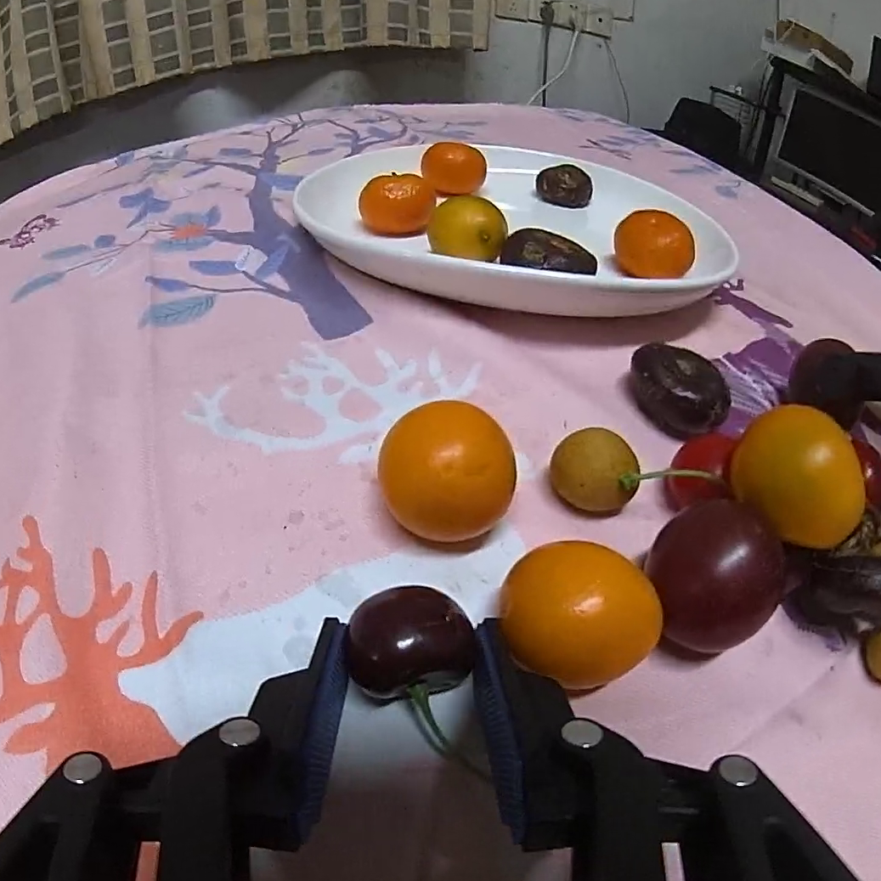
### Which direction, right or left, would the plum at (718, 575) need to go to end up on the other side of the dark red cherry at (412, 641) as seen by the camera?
left

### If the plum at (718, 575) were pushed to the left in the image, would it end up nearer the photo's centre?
yes

